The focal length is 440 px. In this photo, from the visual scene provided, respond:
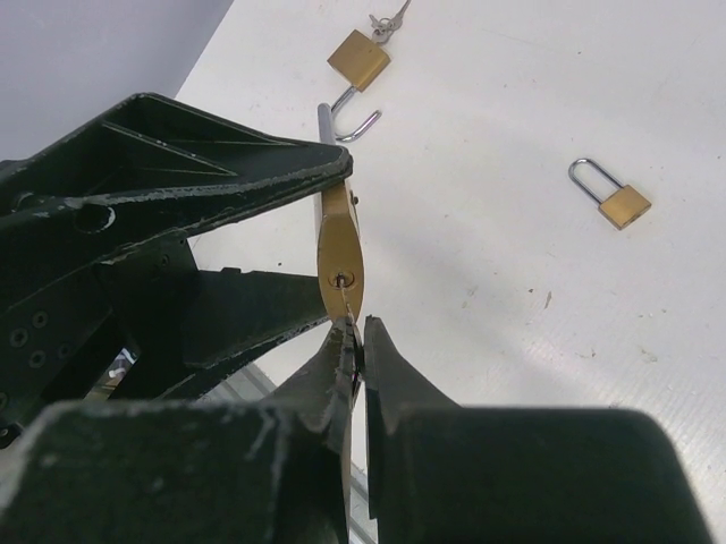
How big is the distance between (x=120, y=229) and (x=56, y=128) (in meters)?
0.692

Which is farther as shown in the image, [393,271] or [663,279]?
[393,271]

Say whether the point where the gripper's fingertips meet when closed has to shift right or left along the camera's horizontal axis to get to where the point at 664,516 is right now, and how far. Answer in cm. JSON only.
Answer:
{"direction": "right", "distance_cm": 2.2}

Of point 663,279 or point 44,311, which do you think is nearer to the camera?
point 44,311

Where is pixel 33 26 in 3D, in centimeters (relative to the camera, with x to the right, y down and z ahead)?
(-43.4, -32.6, 57.4)

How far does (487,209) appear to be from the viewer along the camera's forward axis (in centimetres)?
42.5

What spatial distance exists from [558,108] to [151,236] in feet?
1.336

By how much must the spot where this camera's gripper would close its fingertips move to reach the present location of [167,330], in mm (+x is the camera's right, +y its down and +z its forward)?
(-80, 5, 32)

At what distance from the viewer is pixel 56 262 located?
113 millimetres

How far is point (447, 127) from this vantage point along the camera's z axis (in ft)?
1.513

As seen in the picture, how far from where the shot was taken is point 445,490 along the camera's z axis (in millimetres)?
30

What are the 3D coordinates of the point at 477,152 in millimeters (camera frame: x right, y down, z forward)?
(113, -123, 442)

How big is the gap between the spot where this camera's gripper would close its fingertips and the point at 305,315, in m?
0.040

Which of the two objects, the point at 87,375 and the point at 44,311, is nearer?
the point at 44,311

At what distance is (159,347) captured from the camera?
0.574 feet

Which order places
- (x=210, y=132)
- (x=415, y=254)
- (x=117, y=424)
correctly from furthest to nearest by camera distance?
1. (x=415, y=254)
2. (x=210, y=132)
3. (x=117, y=424)

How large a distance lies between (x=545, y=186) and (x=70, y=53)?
66.1 centimetres

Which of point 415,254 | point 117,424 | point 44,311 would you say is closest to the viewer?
point 117,424

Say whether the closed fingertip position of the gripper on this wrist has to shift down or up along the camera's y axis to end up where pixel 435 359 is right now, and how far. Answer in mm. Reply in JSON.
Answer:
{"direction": "down", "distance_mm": 63}

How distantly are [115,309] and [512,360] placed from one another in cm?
32.3

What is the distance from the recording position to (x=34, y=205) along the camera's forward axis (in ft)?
0.375

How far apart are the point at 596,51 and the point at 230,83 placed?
18.21 inches

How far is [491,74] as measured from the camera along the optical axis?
1.485 feet

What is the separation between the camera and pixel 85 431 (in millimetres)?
33

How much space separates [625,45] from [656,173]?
13.0 cm

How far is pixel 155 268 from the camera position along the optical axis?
0.181 metres

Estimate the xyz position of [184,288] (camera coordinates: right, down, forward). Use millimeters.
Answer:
(-82, 6, 200)
